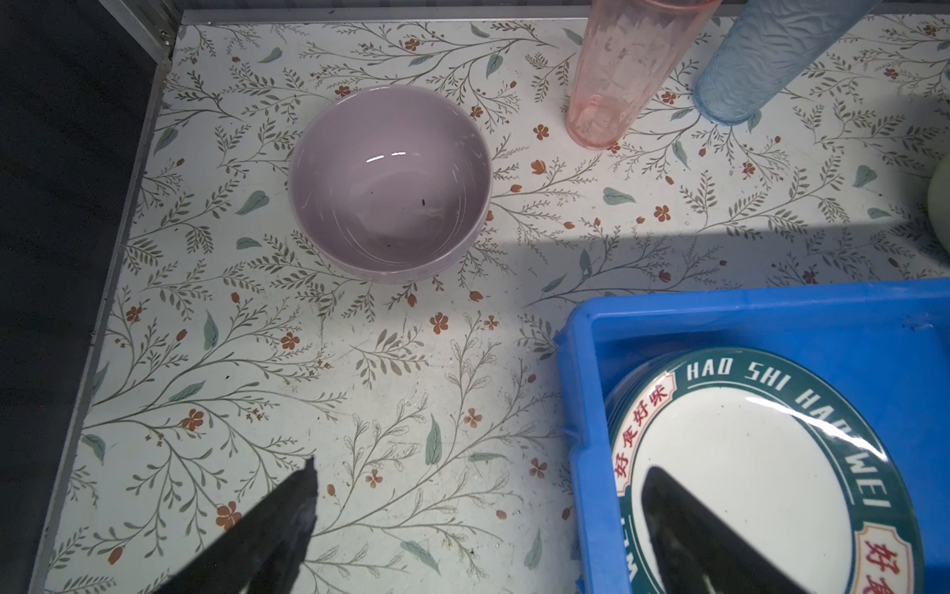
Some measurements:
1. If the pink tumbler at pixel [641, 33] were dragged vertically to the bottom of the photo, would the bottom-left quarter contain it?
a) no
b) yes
a
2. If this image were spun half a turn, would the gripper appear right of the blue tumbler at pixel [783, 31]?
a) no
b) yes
b
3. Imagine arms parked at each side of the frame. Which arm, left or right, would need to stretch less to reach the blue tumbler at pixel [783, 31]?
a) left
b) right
b
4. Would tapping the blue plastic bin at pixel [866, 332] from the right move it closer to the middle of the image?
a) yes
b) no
a
